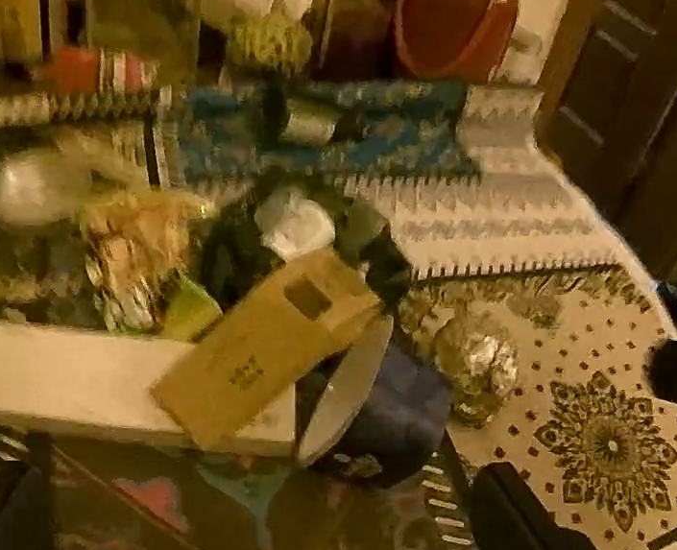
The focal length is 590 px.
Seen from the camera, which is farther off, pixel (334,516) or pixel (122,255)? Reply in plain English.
That's pixel (122,255).
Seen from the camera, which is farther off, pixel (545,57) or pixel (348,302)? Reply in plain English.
That's pixel (545,57).
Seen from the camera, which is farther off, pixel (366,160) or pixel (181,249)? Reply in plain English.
That's pixel (366,160).
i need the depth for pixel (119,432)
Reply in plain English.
I'd say 25.0 cm.
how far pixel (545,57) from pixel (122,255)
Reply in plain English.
Around 89.1 cm.
